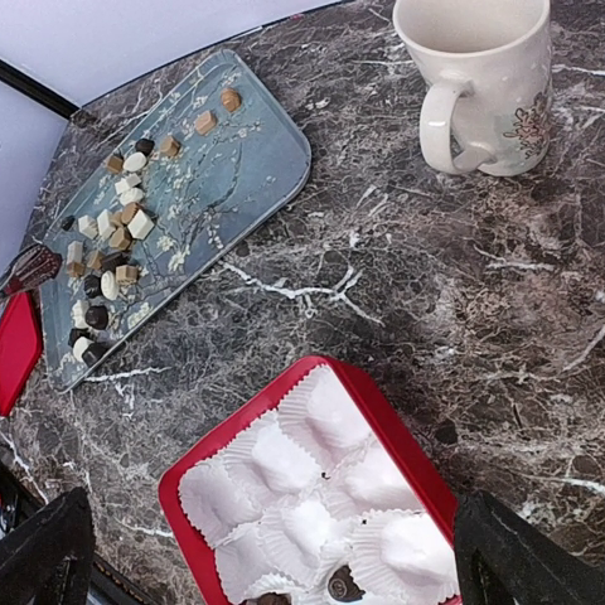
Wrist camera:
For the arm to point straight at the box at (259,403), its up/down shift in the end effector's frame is 4.3 inches down.
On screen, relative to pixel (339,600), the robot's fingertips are higher.
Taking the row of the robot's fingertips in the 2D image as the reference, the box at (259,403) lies above it.
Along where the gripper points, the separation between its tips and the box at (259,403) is 7.2 inches.
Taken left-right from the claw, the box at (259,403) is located 0.4 inches left.
